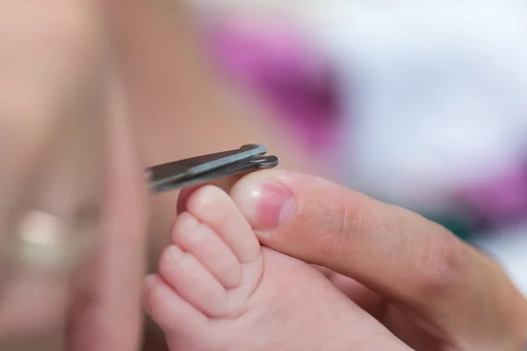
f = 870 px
Give me the range from the camera to the metal nail clipper. Use centimetres.
Answer: 19.4 centimeters
